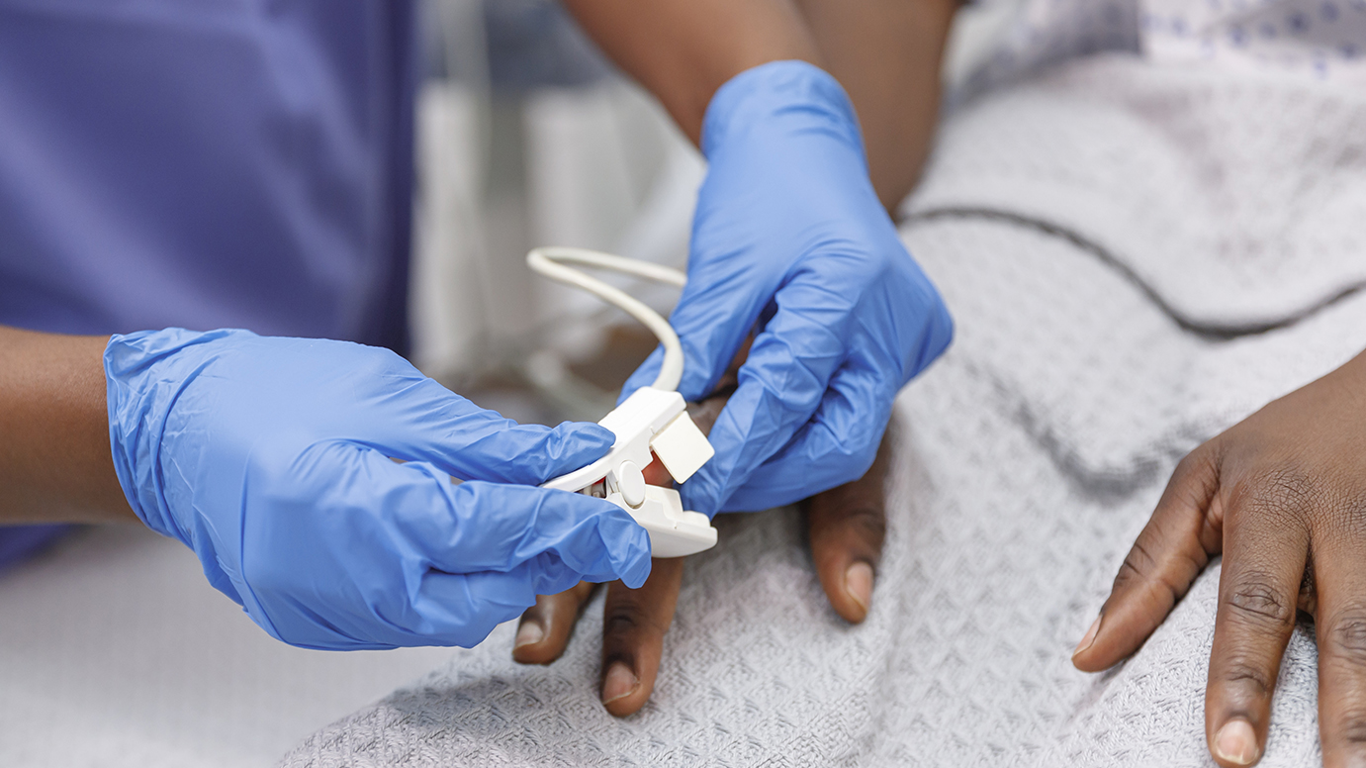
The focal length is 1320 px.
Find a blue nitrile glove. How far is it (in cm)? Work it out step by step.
Location: (346, 495)
Opposite edges: (109, 414), (644, 581)
Size in pixels = √((644 − 109)² + (581 − 414)²) = 560 px
True size ≈ 17.0 cm
Depth = focal length × true size / size in pixels = 1320 × 17.0 / 560 = 40.1 cm
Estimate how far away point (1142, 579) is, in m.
0.454
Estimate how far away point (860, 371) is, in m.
0.501
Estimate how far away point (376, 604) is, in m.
0.391
